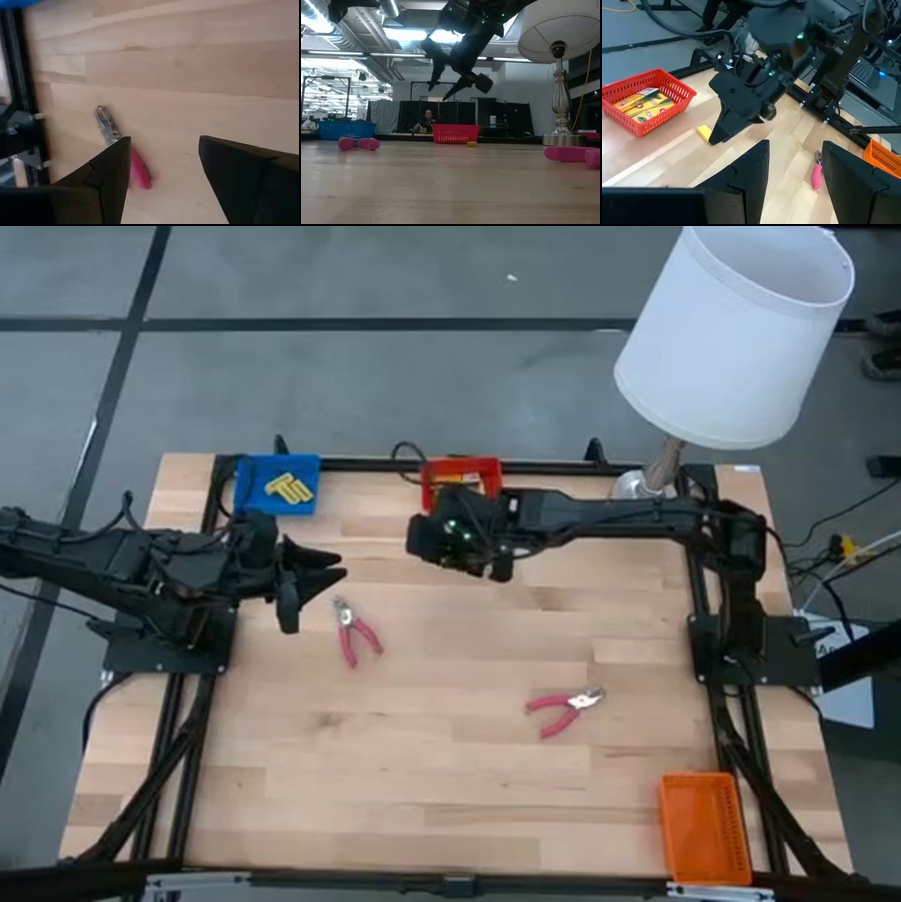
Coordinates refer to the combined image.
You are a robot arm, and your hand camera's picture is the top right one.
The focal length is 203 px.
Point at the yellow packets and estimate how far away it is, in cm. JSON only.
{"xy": [639, 101], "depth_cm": 41.4}
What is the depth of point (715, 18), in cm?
267.7
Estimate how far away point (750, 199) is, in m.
0.07
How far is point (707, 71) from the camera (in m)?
0.65
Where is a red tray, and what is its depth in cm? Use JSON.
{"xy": [668, 114], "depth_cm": 42.3}
